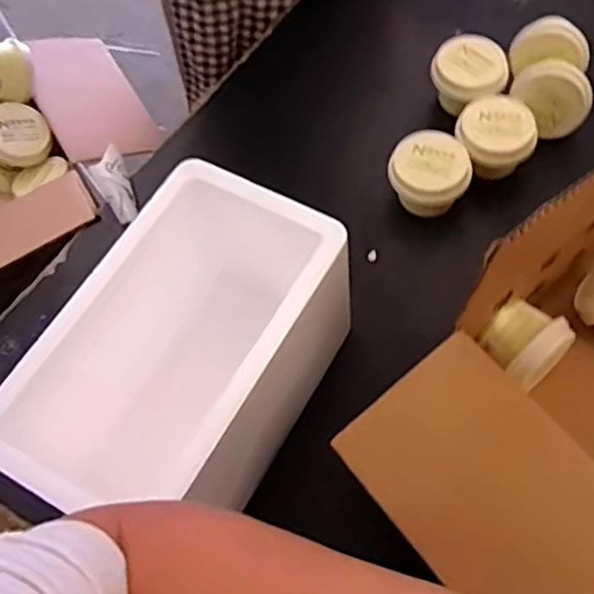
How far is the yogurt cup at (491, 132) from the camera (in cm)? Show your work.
Edge pixels: (496, 95), (496, 179)
Real size ≈ 9.5 cm
Apparent size = 179 − 95 = 84 px
Focal length ≈ 670 px
Distance = focal length × real size ÷ apparent size = 670 × 9.5 ÷ 84 = 75.8 cm
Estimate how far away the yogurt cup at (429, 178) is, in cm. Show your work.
Edge pixels: (429, 129), (429, 217)
Real size ≈ 9.6 cm
Apparent size = 217 − 129 = 88 px
Distance = focal length × real size ÷ apparent size = 670 × 9.6 ÷ 88 = 73.1 cm
